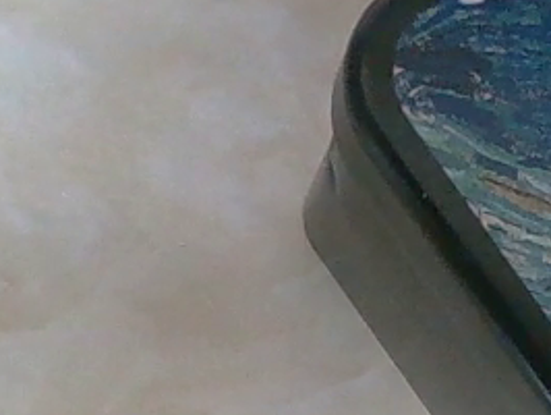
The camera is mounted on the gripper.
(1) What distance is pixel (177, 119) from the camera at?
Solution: Roughly 7.0 in.
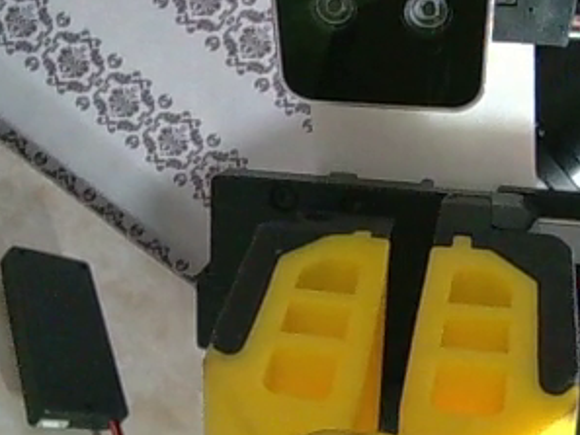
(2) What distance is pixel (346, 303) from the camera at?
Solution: Roughly 5.2 in.
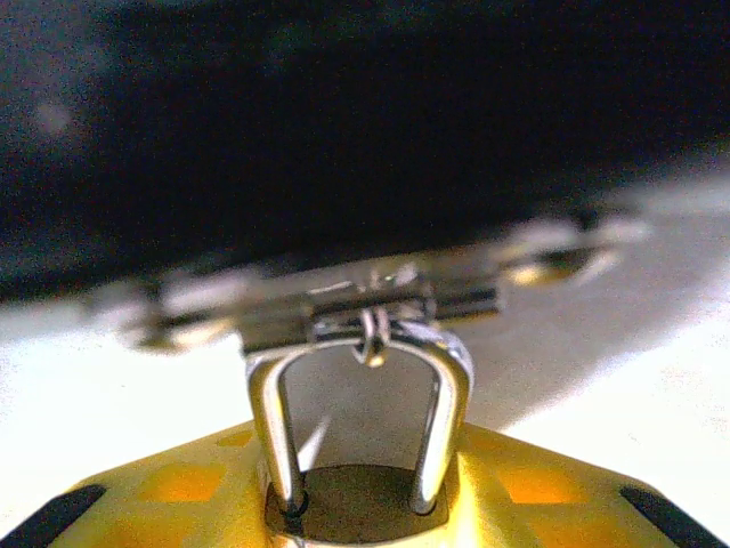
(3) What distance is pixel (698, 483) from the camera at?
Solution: Roughly 3.8 in.
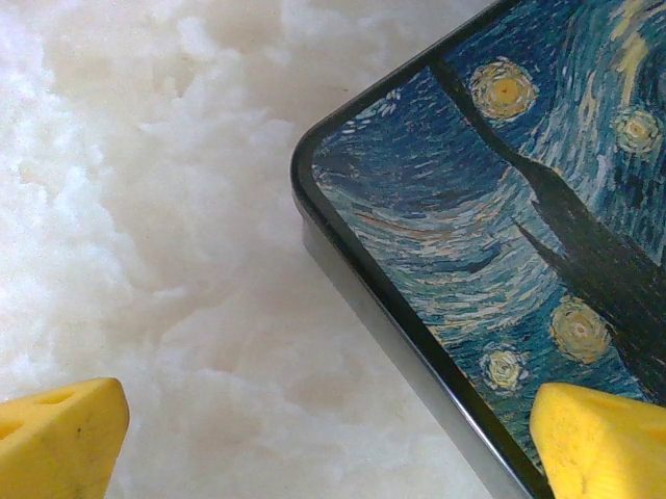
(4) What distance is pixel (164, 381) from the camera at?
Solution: Roughly 6.8 in.
